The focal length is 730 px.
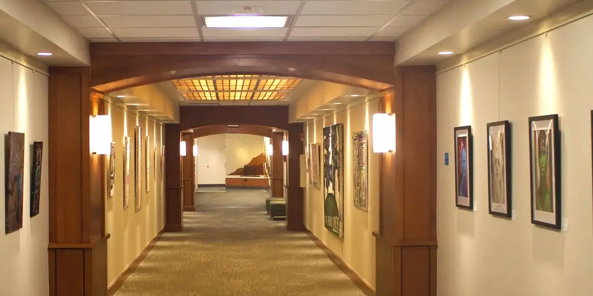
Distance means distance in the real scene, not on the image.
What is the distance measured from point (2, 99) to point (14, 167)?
0.52 m

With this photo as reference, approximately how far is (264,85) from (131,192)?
314cm

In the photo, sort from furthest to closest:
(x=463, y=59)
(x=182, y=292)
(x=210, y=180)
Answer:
(x=210, y=180), (x=182, y=292), (x=463, y=59)

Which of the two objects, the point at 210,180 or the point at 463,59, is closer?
the point at 463,59

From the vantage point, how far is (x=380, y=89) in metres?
7.28

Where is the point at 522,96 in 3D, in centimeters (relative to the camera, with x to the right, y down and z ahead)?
(149, -34, 496)

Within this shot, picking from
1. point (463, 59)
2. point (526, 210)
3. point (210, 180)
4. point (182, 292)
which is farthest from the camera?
point (210, 180)

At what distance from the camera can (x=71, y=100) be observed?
6587 mm

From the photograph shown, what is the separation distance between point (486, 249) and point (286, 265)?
7330 mm

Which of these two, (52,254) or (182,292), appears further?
(182,292)

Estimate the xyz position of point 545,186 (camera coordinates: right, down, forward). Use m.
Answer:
(1.52, 0.24, 4.58)

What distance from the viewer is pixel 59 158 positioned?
6.51 m

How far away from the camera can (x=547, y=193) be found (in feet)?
15.0

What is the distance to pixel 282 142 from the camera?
21.3 metres

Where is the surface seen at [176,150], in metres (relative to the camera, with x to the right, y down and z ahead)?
(-3.06, 0.07, 18.38)

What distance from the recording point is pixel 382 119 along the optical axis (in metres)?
7.09

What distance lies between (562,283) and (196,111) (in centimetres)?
1453

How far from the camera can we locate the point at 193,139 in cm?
2542

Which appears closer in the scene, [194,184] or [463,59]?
[463,59]

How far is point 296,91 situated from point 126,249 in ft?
16.2

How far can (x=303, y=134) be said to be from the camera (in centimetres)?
1887

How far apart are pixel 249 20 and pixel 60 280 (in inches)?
115

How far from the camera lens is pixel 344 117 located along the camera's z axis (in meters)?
12.1
